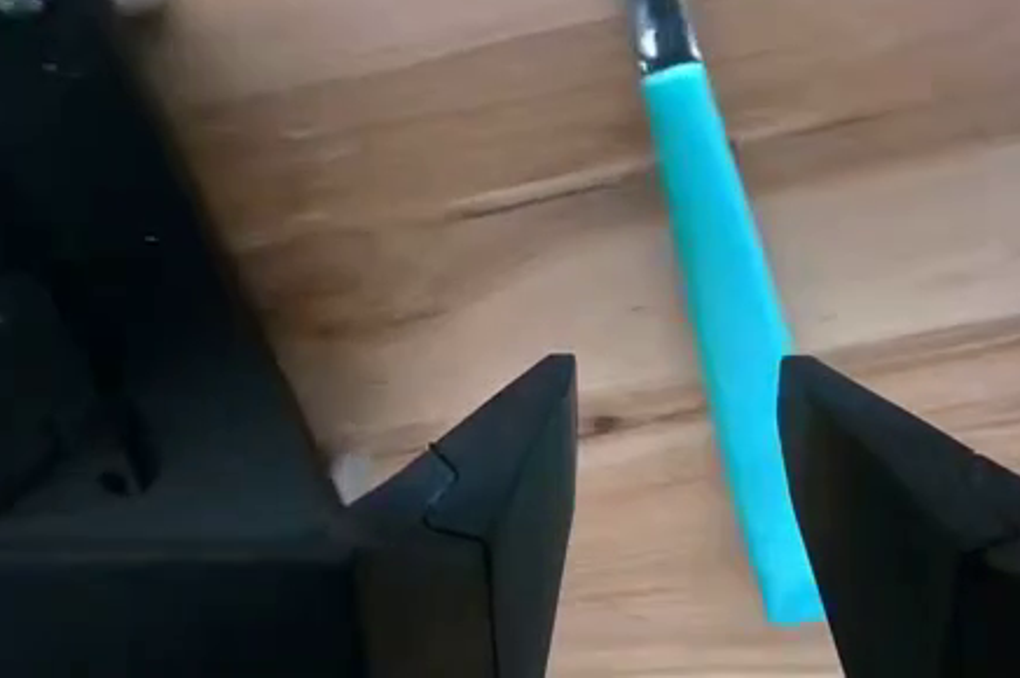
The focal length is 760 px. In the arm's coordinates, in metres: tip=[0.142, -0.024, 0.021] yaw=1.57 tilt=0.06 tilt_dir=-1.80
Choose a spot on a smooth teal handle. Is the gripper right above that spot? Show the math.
Smooth teal handle: pixel (735, 312)
Where the gripper would land: (683, 302)
Error right in the image ≈ 0.009 m
Error up in the image ≈ -0.001 m
Image right, in the arm's axes = (cos(yaw), sin(yaw)) = (cos(1.57), sin(1.57)) = (0.001, 1.000)
Image up, in the arm's axes = (-sin(yaw), cos(yaw)) = (-1.000, 0.001)
Move = error right × image right + error up × image up = 0.009 × (0.001, 1.000) + (-0.001) × (-1.000, 0.001) = (0.001, 0.009) m
Goal = tip + move = (0.142, -0.024) + (0.001, 0.009) = (0.143, -0.015) m
Length of the move = √(0.001² + 0.009²) = 0.009 m
Lined up (within 0.02 m)? 0.009 < 0.02, so yes
